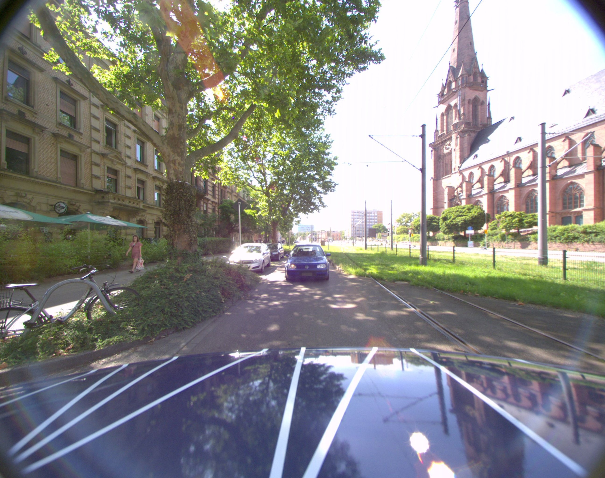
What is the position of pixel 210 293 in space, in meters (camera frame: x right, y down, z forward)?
(-2.21, 1.22, 5.04)

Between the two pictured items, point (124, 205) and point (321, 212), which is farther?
point (321, 212)

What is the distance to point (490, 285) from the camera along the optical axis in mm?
6821

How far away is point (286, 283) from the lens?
8361 mm

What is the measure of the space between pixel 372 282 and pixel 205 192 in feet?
106

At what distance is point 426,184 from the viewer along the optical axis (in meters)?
11.0

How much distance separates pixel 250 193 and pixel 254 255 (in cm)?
4155

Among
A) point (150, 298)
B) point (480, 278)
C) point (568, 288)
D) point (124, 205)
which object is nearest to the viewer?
point (150, 298)

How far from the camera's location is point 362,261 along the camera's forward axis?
15.5 meters

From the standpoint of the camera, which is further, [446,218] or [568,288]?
[446,218]

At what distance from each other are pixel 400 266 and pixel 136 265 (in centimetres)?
1360

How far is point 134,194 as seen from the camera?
19.1m

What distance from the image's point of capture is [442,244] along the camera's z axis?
153ft

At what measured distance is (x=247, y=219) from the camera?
92.0 feet

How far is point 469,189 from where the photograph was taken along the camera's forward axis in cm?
5187

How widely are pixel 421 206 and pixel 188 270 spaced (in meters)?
11.0

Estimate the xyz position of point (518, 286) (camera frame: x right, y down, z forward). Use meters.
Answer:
(7.00, 1.45, 6.91)

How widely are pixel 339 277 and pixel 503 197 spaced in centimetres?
5524

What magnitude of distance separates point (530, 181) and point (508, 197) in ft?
13.0

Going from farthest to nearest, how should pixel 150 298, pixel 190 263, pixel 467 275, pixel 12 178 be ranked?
pixel 12 178 → pixel 467 275 → pixel 190 263 → pixel 150 298

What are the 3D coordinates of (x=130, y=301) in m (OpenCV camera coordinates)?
(-3.55, 1.22, 4.35)

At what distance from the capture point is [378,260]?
615 inches

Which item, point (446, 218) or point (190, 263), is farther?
point (446, 218)
